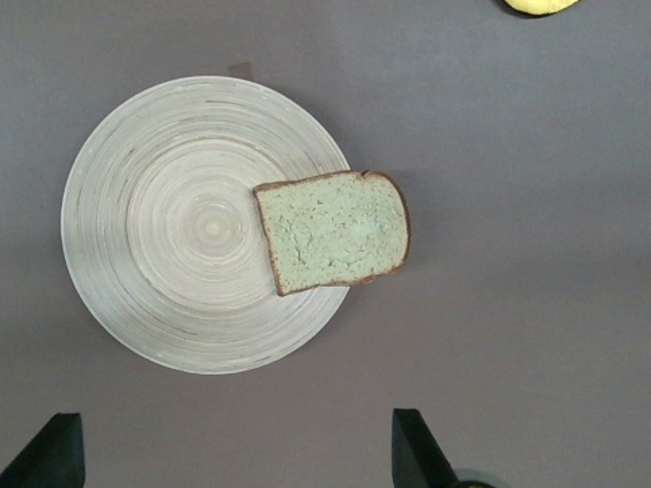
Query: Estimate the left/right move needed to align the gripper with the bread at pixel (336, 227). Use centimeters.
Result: 7.1 centimeters to the right.
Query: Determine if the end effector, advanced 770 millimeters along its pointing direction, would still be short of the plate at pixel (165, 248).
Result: No.
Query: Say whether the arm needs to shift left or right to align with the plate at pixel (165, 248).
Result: Left.
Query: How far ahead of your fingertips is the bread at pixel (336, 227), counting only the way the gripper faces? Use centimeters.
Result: 34.4 centimeters.
